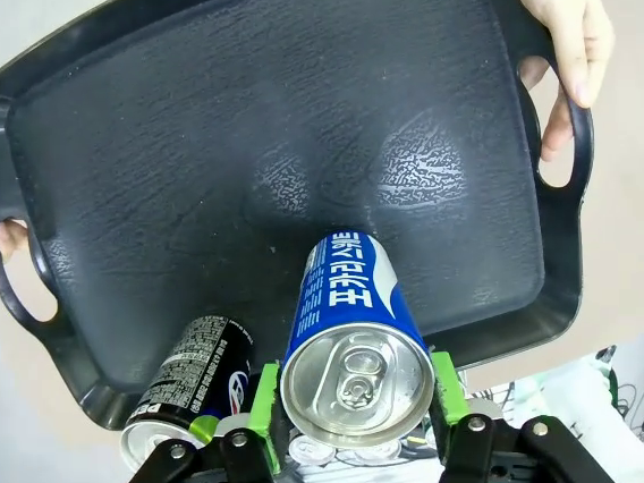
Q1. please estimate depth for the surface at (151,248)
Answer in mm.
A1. 263

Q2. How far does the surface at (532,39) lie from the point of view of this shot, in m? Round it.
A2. 0.20

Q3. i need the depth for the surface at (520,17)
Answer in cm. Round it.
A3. 20

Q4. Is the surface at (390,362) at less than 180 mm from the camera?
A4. Yep

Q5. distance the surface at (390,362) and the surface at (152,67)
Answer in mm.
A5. 218

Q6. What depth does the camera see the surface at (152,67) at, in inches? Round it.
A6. 9

